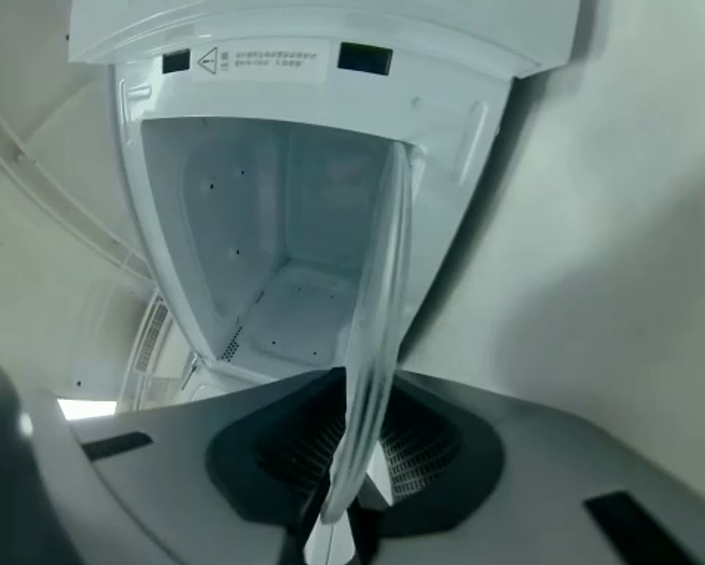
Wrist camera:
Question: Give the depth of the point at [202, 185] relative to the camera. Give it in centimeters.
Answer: It's 19 cm away.

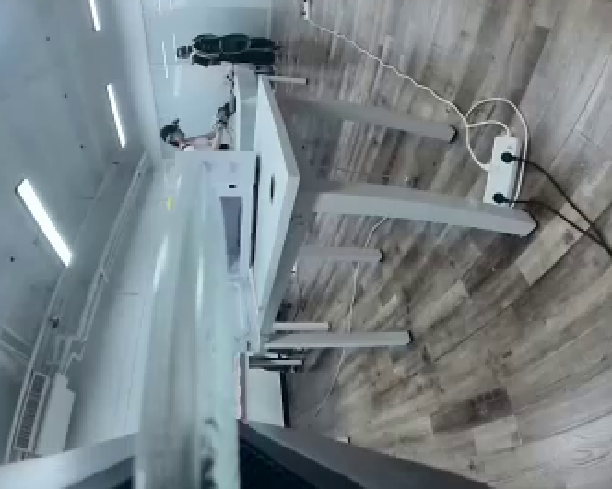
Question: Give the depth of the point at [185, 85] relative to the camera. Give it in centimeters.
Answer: It's 454 cm away.

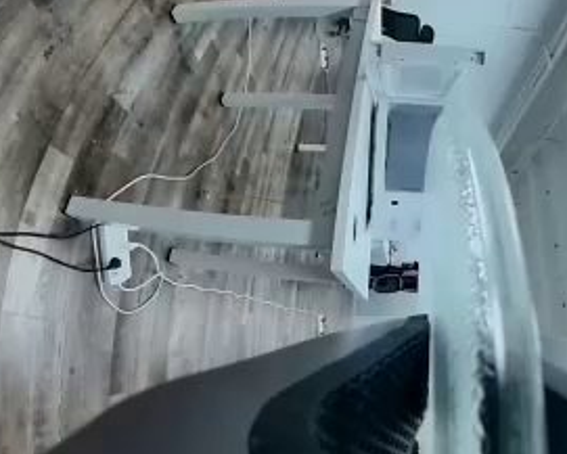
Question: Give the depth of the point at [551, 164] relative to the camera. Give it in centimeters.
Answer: It's 380 cm away.

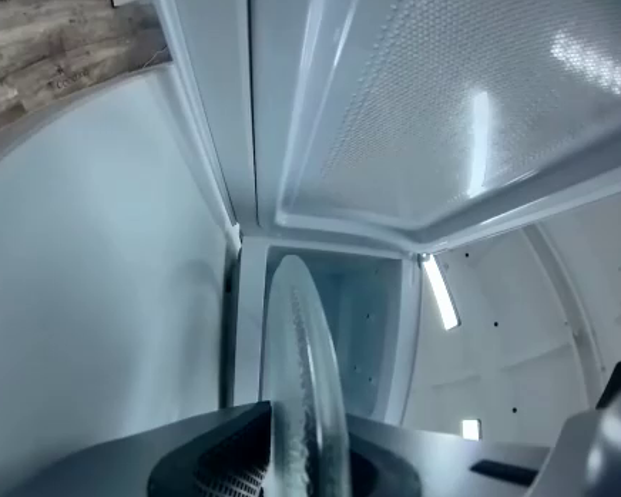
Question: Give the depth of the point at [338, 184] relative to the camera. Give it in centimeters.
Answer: It's 16 cm away.

